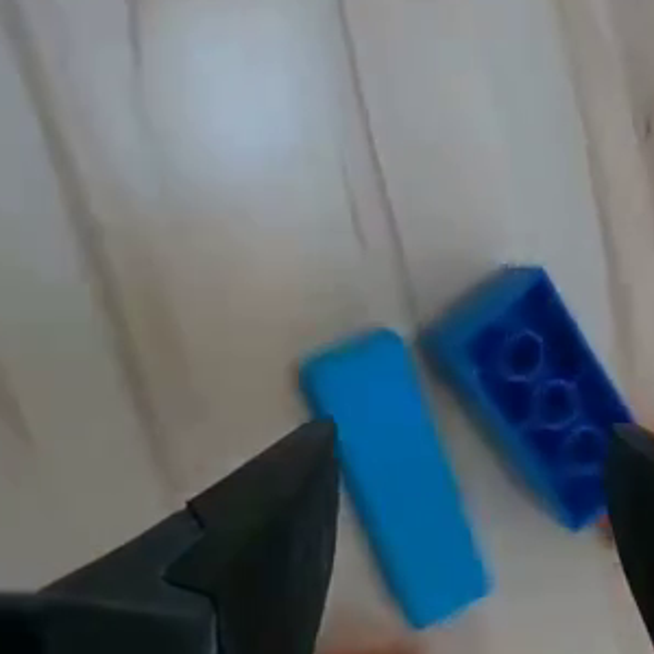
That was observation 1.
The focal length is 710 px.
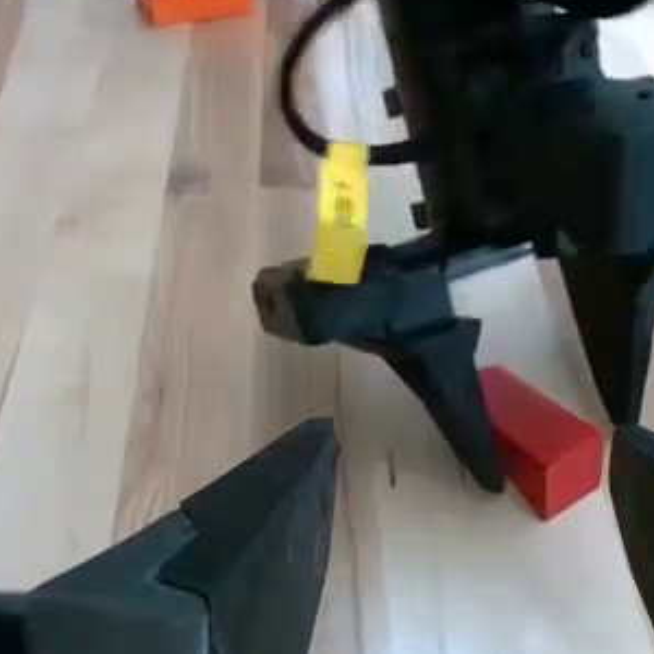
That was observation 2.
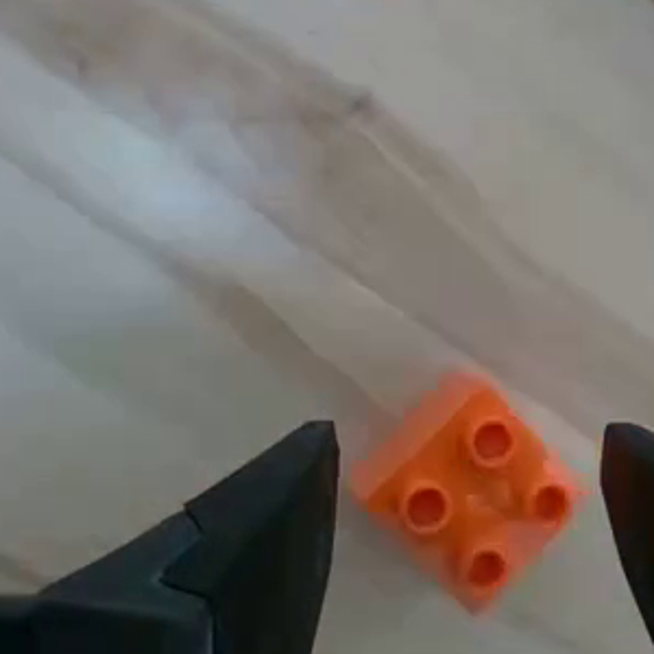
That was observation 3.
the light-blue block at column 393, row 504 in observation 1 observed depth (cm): 17.5
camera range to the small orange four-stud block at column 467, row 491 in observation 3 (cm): 12.8
